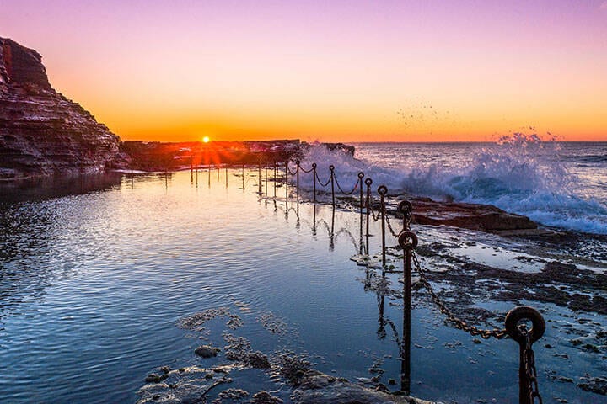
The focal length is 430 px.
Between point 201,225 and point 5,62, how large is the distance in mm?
45241

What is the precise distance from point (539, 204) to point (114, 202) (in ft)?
56.2

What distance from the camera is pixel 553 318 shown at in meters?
5.70

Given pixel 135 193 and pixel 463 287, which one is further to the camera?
pixel 135 193

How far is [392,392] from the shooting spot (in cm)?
390

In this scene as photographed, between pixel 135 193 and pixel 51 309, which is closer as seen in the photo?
pixel 51 309

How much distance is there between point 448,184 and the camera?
24.1m

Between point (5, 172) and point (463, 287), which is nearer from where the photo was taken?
point (463, 287)

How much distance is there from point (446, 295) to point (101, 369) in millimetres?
4711

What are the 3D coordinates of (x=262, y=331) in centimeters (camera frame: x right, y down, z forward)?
(-49, 154, 517)

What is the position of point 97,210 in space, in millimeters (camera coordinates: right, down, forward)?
(-7184, 309, 15125)

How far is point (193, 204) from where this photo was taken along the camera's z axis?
1728 centimetres

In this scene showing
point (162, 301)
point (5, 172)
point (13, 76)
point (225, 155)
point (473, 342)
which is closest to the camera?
point (473, 342)

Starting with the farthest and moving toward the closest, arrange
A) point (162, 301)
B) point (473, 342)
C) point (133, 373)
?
point (162, 301) → point (473, 342) → point (133, 373)

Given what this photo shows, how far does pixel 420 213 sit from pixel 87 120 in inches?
1561

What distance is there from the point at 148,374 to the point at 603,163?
59.8 m

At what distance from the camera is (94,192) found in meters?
21.6

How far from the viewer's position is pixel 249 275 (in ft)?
24.4

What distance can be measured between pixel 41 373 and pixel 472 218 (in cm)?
1207

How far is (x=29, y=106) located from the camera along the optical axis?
1422 inches

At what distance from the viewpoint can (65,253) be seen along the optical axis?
8.91 metres

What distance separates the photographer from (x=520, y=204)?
17.6 metres

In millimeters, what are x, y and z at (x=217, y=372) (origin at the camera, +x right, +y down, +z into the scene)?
(-840, 1660, 4219)
